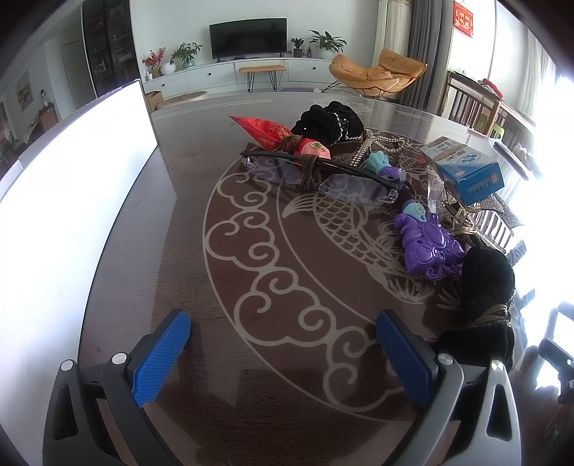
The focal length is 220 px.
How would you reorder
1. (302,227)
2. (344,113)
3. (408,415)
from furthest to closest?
(344,113)
(302,227)
(408,415)

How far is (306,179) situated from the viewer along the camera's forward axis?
154mm

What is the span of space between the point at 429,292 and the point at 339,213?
0.264ft

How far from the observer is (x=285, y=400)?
82mm

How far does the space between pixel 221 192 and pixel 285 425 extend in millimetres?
158

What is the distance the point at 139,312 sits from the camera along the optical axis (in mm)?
104

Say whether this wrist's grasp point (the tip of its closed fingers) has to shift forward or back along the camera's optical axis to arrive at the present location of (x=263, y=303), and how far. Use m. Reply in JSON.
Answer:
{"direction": "back", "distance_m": 0.020}

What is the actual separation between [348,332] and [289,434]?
0.06 metres

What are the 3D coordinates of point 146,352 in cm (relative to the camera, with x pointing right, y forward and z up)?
(-5.2, 6.6, -4.0)

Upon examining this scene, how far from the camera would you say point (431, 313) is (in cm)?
10.3

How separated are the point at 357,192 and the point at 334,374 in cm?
12.1

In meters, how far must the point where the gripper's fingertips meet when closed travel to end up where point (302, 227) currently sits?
0.05

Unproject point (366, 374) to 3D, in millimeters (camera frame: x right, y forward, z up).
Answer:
(40, 88, -60)

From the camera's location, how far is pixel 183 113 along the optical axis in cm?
29.8

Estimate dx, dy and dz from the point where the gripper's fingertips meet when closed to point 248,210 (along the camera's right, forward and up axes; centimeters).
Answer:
(-2.3, 1.9, 6.1)

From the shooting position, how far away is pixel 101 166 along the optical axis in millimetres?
118

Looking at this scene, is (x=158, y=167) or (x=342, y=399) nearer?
(x=342, y=399)

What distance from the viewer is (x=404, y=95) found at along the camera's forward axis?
1702 millimetres

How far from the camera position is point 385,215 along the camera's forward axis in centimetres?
14.8

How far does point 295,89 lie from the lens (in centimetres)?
189.8

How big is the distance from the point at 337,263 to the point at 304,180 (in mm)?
67

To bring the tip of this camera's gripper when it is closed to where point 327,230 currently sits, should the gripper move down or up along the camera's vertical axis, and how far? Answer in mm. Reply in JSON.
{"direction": "up", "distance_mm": 46}

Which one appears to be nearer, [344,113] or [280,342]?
[280,342]

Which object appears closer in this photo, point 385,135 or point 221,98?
point 385,135

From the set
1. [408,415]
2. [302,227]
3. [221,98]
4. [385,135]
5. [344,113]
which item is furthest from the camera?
[221,98]

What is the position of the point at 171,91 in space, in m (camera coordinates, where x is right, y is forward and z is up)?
(-1.306, 1.862, 1.858)

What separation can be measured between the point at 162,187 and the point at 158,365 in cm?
15.4
